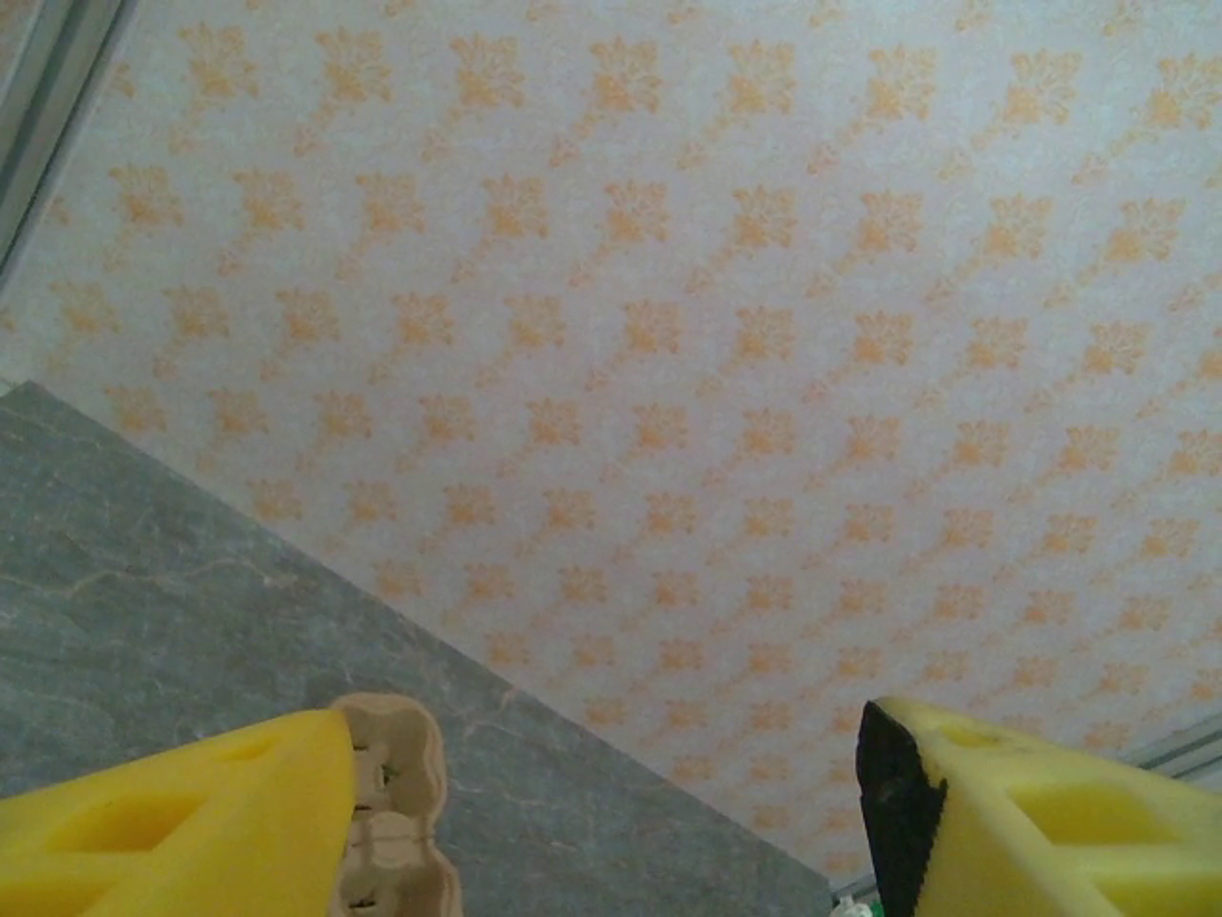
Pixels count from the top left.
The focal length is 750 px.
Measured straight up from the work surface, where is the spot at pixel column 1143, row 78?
76.2 centimetres
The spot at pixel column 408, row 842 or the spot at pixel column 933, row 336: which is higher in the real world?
the spot at pixel column 933, row 336
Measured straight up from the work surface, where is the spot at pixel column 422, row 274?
31.5 centimetres
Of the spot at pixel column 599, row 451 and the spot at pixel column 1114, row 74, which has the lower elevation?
the spot at pixel column 599, row 451
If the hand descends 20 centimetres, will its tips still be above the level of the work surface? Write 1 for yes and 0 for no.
1
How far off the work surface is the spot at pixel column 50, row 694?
0.0 centimetres
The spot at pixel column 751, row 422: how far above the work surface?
40.3 centimetres
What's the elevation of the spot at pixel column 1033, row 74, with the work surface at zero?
71.5 centimetres
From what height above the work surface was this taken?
57.6 centimetres
